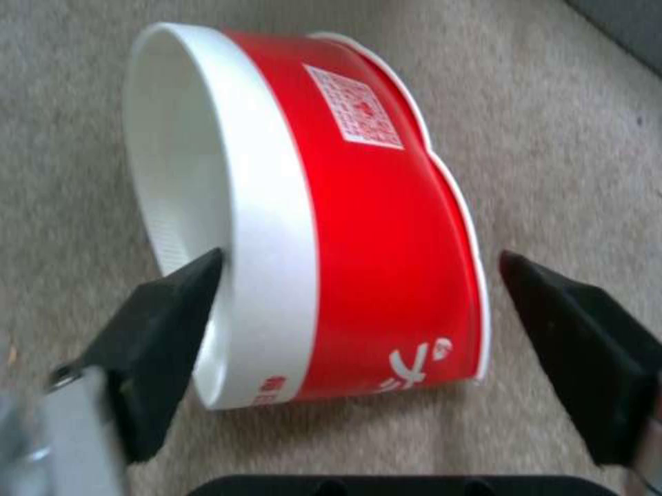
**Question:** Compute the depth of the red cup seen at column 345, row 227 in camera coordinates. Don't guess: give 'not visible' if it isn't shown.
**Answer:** 11.8 centimetres

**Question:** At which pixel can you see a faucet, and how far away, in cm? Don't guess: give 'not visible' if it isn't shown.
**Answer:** not visible

